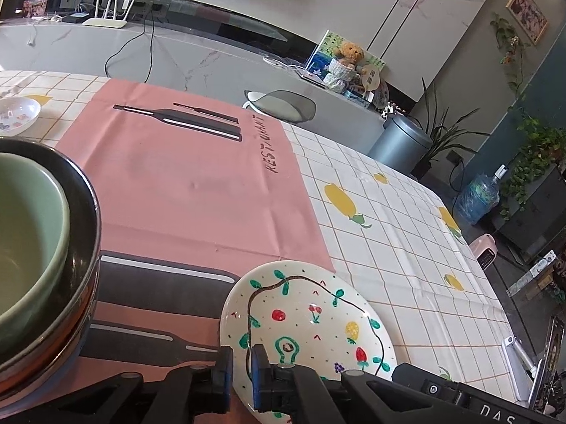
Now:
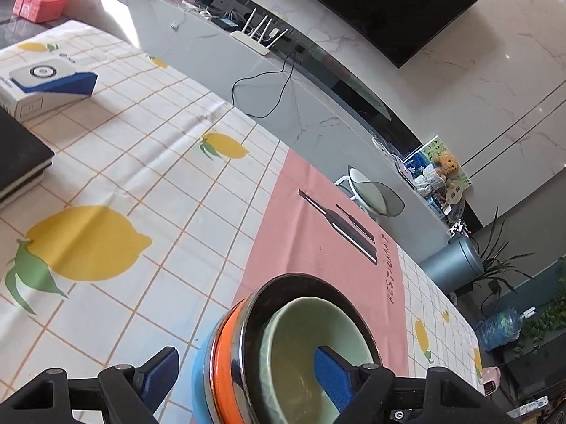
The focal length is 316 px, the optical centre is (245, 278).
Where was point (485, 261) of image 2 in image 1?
[432, 133]
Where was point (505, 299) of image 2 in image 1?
[470, 167]
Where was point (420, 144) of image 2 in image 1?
[315, 46]
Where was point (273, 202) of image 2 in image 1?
[75, 125]
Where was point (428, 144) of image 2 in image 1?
[323, 41]
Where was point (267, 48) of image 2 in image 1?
[123, 20]
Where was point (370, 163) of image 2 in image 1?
[270, 81]
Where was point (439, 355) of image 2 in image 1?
[380, 218]
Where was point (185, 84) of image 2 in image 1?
out of view
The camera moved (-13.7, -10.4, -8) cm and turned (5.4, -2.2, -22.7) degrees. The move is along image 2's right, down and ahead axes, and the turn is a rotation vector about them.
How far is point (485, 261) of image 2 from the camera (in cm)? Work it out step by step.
Same point in image 1: (432, 133)
Lens distortion: too large to triangulate
Estimated depth ≈ 153.7 cm
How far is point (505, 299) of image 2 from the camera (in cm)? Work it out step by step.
Same point in image 1: (470, 167)
Lens distortion: too large to triangulate
Estimated depth ≈ 186.7 cm
